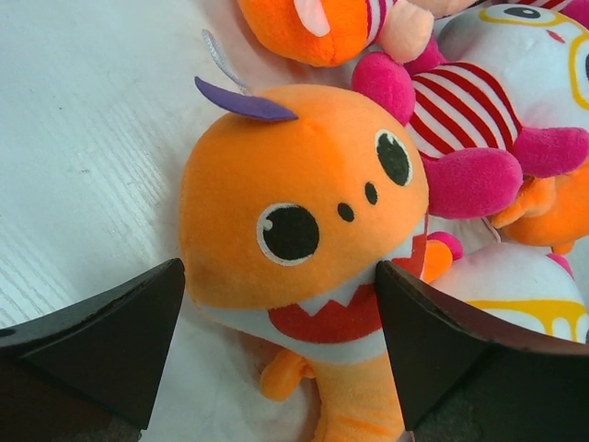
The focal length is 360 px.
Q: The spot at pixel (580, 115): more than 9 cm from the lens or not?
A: Yes
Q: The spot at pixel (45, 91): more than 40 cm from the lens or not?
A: No
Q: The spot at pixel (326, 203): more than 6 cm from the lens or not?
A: Yes
